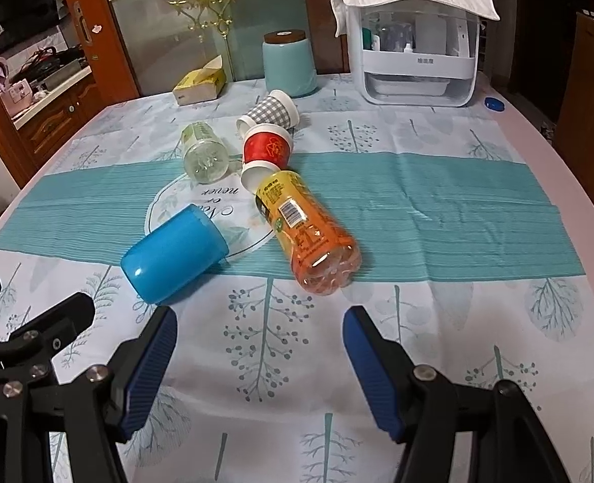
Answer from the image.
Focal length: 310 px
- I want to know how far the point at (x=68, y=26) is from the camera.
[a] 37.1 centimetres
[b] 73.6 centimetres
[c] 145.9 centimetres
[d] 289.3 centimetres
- c
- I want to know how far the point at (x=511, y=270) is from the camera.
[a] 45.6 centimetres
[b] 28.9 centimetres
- b
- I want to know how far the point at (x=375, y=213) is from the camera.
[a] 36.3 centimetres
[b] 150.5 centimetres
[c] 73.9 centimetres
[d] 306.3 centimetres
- a
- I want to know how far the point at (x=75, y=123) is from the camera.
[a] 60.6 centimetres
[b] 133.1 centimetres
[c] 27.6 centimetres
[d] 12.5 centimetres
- b
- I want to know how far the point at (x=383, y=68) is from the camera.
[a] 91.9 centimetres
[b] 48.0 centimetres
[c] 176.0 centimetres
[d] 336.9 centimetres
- b
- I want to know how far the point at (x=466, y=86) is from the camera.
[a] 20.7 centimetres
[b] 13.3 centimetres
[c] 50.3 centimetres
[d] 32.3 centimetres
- c
